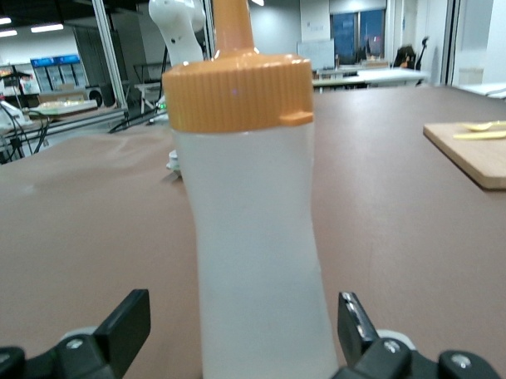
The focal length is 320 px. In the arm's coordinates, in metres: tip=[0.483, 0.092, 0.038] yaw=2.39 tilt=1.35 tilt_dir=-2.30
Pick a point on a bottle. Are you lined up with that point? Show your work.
Bottle: at (250, 221)
Where the gripper would land if it went straight down: (257, 367)
Gap right in the picture ≈ 0.011 m (measured parallel to the ground, though from here the point appears left of the landing spot)
Gap up in the picture ≈ -0.041 m (measured parallel to the ground, though from here the point appears above the landing spot)
Picture right, in the arm's axes = (cos(yaw), sin(yaw)) = (cos(2.39), sin(2.39)) = (-0.731, 0.683)
Picture up, in the arm's axes = (-sin(yaw), cos(yaw)) = (-0.683, -0.731)
Move = gap right · picture right + gap up · picture up = 0.011 · (-0.731, 0.683) + (-0.041) · (-0.683, -0.731) = (0.020, 0.037) m
Goal = tip + move = (0.483, 0.092) + (0.020, 0.037) = (0.503, 0.129) m
Length of the move = √(0.020² + 0.037²) = 0.042 m
Lined up (within 0.02 m)? 0.042 ≥ 0.02, so no
